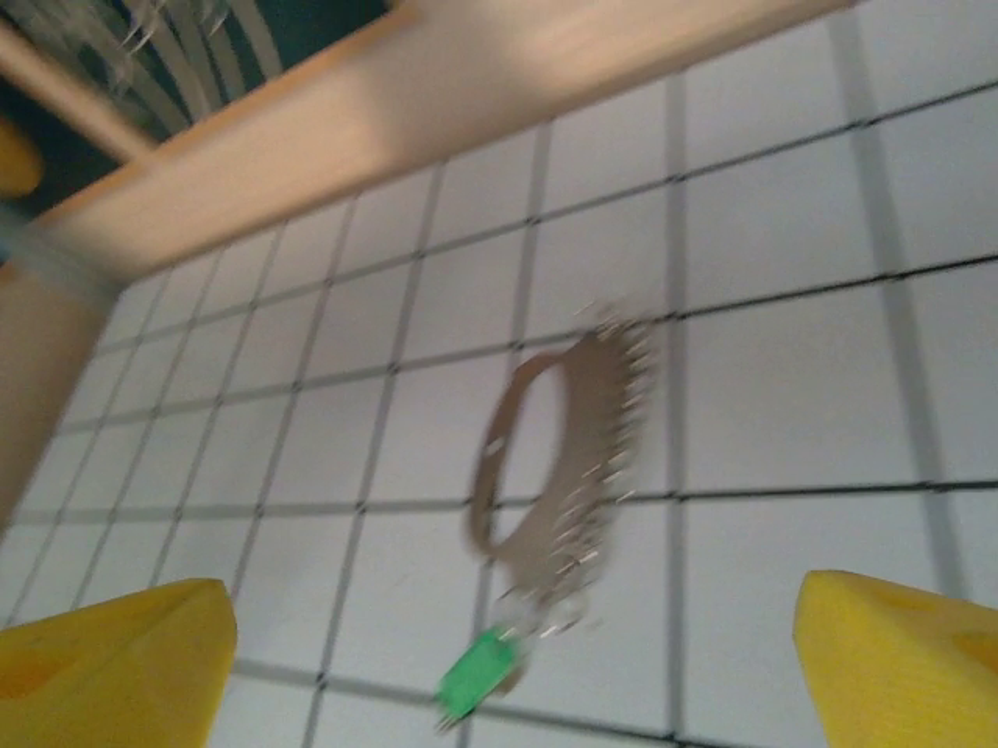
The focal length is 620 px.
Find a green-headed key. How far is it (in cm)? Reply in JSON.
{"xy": [476, 673], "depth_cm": 29.5}
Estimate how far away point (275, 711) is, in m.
0.350
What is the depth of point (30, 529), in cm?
61.1
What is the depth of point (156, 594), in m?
0.083
